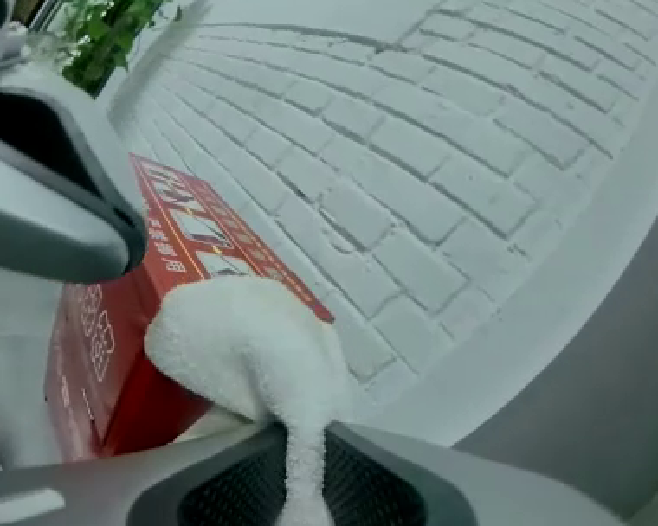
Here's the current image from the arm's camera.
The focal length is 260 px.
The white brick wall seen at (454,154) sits 32.4 centimeters from the camera.
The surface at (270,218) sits 44.0 centimeters from the camera.
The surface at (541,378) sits 19.4 centimeters from the camera.
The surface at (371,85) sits 40.5 centimeters from the camera.
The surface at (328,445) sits 8.8 centimeters from the camera.
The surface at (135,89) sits 111.2 centimeters from the camera.
